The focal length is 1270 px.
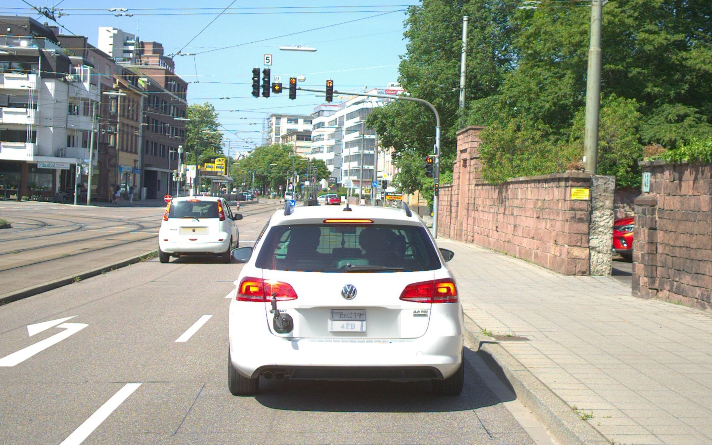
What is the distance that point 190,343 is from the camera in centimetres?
1310

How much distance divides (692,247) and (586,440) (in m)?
10.6

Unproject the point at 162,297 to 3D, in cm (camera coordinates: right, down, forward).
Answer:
(-283, 118, 1887)

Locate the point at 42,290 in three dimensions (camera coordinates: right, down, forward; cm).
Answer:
(-479, 110, 1955)

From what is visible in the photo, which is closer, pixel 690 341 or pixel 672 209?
pixel 690 341

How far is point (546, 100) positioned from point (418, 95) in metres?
13.8

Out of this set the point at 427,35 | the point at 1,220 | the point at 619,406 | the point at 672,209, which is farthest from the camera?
the point at 427,35

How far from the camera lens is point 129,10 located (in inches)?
1141

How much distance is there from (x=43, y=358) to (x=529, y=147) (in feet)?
78.5

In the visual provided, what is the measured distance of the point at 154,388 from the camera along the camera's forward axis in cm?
1014

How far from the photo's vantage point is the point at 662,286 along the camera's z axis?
19.1 meters

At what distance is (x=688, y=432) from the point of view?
25.3 ft

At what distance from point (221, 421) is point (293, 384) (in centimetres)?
56

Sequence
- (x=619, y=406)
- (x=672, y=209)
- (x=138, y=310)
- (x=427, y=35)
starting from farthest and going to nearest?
(x=427, y=35)
(x=672, y=209)
(x=138, y=310)
(x=619, y=406)

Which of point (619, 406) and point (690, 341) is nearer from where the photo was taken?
point (619, 406)

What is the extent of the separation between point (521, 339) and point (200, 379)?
380 cm

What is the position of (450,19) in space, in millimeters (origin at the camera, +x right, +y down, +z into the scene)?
(4636, -9396, 60563)

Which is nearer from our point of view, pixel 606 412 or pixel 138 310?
pixel 606 412

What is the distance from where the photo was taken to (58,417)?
8706 millimetres

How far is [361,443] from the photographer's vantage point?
7918 mm

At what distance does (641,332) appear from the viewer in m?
13.7

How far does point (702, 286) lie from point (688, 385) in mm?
7605

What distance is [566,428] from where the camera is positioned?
8016 millimetres
